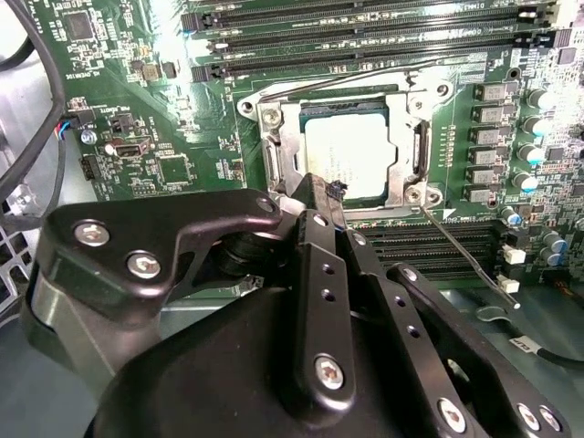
- Can you tell how far the green board at (156, 119) is from the camera? Tell me briefly.
- Around 18.6 centimetres.
- distance from camera to the cpu cover at (411, 150)? Tell me briefly.
- 17.7 centimetres, roughly.
- What distance separates the thin locking lever at (466, 251) from the camera? Tell me briefly.
- Depth: 20.7 centimetres.
- Using depth, how far is the thin locking lever at (466, 251) from the cpu cover at (411, 150)? Tell me briefly.
- Just about 7.4 centimetres.
- What's the distance from my viewpoint to pixel (524, 234)? Tell me briefly.
- I'd estimate 18.3 centimetres.
- Tell me how far into the scene pixel (181, 211) sits, measured from the camera. Tell me briefly.
- 8.9 centimetres, roughly.
